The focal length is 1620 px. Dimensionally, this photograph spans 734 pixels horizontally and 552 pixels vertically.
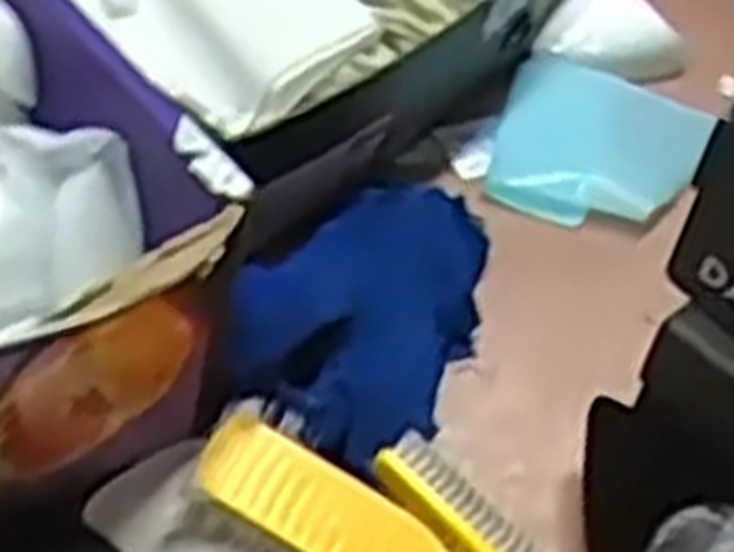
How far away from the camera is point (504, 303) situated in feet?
2.54

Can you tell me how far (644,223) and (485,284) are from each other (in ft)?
0.29

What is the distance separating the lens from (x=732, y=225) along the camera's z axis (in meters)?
0.63

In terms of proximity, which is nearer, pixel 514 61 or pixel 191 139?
pixel 191 139

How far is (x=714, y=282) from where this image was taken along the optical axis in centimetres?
65.8

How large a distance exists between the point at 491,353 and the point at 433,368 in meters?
0.04

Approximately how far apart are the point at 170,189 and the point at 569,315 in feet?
0.80

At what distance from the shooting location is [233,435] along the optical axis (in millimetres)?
656

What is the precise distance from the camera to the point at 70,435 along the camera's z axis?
631mm

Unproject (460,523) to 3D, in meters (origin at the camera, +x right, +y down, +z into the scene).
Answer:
(0.037, 0.098, 0.663)

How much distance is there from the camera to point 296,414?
0.68 meters

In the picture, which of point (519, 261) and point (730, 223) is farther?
point (519, 261)

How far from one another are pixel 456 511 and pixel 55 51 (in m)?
0.25

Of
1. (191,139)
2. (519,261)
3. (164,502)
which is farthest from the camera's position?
(519,261)

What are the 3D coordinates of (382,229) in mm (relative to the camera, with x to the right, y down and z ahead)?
(7, -21, 728)

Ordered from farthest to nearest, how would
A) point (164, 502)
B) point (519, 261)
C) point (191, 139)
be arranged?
1. point (519, 261)
2. point (164, 502)
3. point (191, 139)

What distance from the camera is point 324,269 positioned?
2.317 feet

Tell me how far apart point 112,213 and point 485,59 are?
256 millimetres

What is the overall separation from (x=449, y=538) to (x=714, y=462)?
0.11m

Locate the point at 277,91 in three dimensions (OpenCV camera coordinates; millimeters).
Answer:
(-45, -95, 827)

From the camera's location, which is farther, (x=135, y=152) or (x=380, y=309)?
(x=380, y=309)

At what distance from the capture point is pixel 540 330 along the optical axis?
2.538ft

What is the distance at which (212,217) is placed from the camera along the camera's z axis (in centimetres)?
59.5
